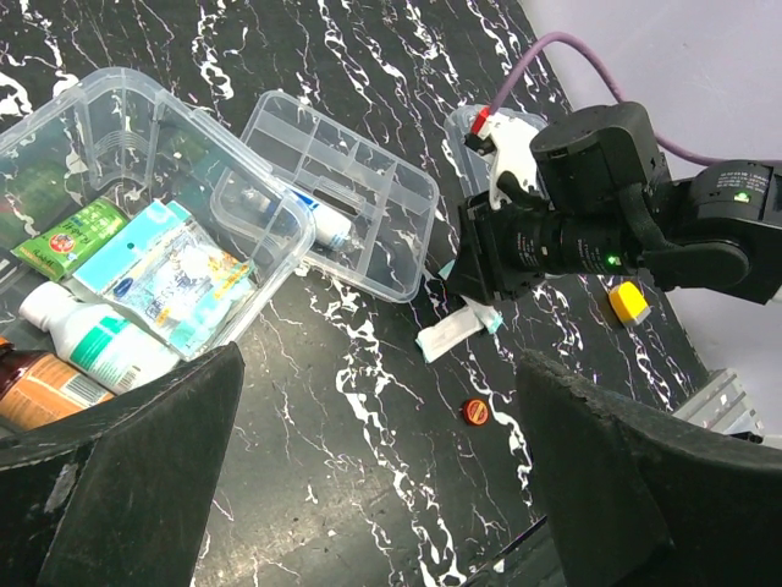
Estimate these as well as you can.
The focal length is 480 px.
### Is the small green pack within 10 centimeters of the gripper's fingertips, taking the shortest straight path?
no

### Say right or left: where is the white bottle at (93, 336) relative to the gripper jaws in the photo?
left

